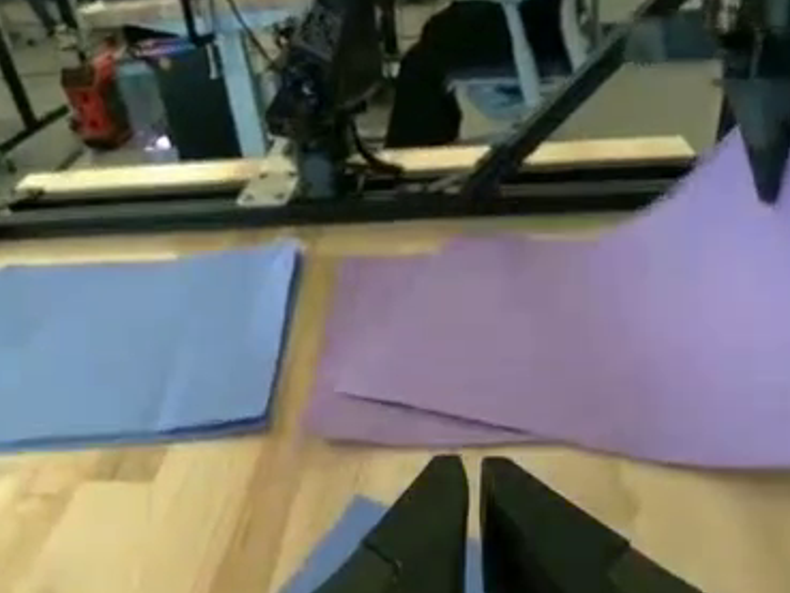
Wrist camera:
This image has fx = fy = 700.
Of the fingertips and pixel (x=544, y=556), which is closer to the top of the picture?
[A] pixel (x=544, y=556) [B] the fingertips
[B] the fingertips
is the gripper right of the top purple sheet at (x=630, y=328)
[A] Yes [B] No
[B] No
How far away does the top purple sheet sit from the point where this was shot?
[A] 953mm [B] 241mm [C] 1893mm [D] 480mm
[D] 480mm
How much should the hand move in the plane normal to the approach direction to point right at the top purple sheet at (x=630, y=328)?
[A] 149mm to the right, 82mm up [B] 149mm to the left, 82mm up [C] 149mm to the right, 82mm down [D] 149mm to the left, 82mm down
[C] 149mm to the right, 82mm down
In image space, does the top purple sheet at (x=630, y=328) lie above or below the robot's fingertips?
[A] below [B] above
[B] above
